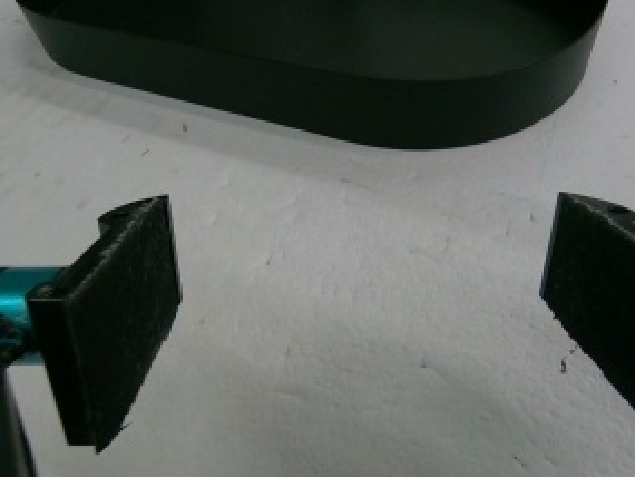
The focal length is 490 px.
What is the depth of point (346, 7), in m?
0.255
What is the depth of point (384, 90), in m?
0.166
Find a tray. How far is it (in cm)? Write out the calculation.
Location: (319, 50)
Edge pixels: (61, 65), (584, 65)
Apparent span = 584 - 61 = 523 px
Actual span ≈ 23.6 cm
Distance from the camera = focal length × actual span / apparent span = 490 × 23.6 / 523 = 22.1 cm
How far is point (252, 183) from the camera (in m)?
0.179
